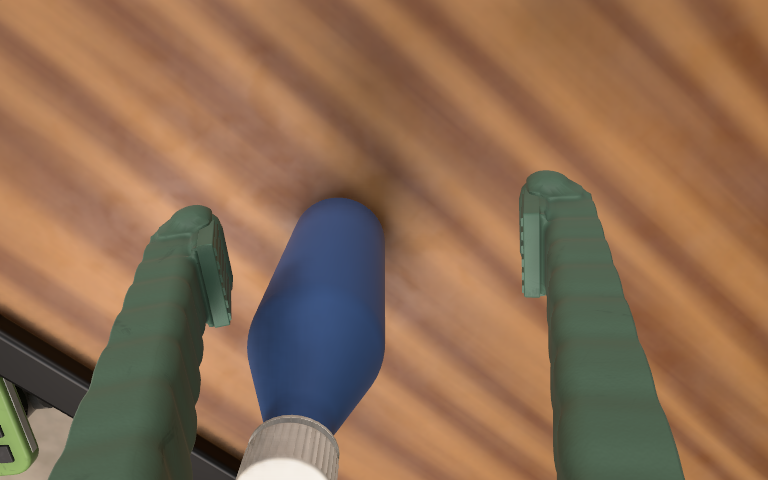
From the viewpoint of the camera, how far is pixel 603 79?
1.097 feet

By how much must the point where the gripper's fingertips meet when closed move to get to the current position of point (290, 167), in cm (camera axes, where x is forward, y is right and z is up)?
(11.9, -5.5, 4.4)

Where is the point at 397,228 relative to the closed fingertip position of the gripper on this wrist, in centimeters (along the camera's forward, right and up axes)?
(13.4, 1.4, 0.6)

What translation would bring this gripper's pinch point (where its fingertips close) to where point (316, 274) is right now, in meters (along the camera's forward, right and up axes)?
(0.009, -0.025, -0.017)

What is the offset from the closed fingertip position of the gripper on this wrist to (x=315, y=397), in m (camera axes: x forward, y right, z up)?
(-0.042, -0.019, -0.056)

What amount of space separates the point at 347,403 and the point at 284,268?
0.08m

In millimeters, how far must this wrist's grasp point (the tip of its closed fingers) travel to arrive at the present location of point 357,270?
32

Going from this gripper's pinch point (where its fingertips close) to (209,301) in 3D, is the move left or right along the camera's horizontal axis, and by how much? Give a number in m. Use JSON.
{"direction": "left", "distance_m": 0.058}

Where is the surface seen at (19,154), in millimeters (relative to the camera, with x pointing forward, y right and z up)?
(350, -229, 54)

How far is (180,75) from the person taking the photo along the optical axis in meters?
0.33

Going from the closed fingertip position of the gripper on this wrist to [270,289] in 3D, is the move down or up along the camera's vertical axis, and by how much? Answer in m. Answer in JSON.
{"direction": "down", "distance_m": 0.024}

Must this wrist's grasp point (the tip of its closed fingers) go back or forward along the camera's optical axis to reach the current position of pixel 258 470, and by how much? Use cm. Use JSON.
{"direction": "back", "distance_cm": 7.4}

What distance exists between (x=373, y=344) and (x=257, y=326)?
48 mm

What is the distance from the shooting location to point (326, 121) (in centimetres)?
34.3

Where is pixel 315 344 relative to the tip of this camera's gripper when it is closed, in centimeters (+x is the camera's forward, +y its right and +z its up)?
(-2.6, -2.1, -4.1)

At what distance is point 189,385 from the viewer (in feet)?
0.48

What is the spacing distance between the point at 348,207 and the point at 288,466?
0.651ft

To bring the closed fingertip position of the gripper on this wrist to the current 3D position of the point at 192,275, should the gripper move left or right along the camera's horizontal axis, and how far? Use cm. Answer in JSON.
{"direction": "left", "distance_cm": 5.9}

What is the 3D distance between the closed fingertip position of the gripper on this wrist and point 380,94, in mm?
135

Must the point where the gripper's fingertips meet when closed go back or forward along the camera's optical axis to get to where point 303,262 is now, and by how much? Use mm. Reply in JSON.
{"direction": "forward", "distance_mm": 24}
